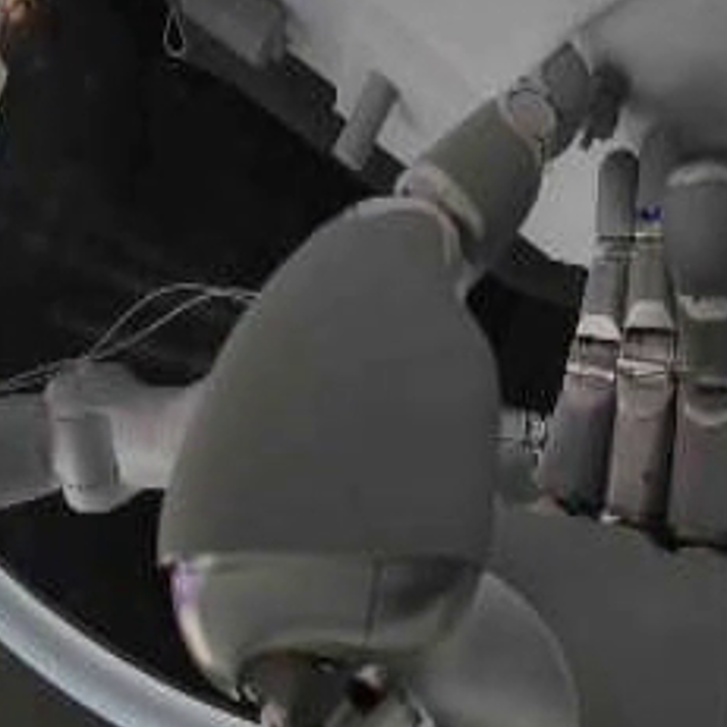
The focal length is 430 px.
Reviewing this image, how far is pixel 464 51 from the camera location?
13.8 centimetres

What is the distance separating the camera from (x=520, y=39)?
0.356 feet

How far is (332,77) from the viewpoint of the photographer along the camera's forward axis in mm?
270

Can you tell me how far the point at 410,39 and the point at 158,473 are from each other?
0.403 metres

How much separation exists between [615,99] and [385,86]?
10.9 centimetres

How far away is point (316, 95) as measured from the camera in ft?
1.120

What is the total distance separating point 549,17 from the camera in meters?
0.088

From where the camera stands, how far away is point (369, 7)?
0.147 m

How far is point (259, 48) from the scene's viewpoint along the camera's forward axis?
8.23 inches

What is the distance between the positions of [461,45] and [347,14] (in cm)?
6.7

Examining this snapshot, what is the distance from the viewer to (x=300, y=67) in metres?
0.299

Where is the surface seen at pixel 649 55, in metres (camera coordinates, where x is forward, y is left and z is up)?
(0.079, -0.070, 0.064)

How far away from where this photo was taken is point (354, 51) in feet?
0.572

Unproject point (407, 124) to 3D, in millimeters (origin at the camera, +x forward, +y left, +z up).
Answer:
(208, -19, 98)

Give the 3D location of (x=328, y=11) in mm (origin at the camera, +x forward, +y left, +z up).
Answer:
(182, 26, 132)
